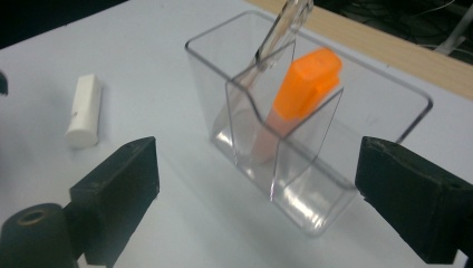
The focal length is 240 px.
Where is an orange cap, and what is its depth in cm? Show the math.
Location: (310, 78)
Endpoints: (277, 114), (333, 53)
Size in pixels = sqrt((333 - 277)**2 + (114 - 53)**2) = 83 px
Real size ~ 4.1 cm
Depth = focal length * real size / size in pixels = 240 * 4.1 / 83 = 11.9 cm
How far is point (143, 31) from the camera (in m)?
0.361
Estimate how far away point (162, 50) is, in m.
0.328
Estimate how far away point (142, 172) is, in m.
0.083
